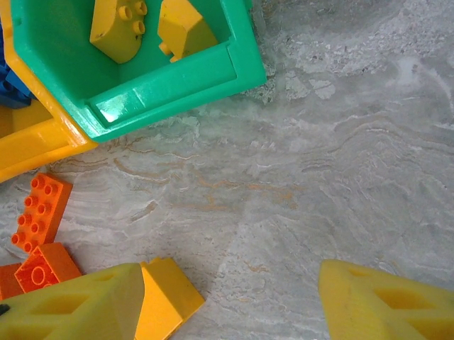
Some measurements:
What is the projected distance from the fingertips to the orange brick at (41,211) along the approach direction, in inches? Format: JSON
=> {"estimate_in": 4.5}
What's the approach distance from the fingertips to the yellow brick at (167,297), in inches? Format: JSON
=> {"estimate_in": 1.6}
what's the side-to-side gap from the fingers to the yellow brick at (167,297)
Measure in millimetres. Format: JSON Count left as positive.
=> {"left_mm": 35}
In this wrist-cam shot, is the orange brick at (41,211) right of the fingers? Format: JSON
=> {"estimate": false}
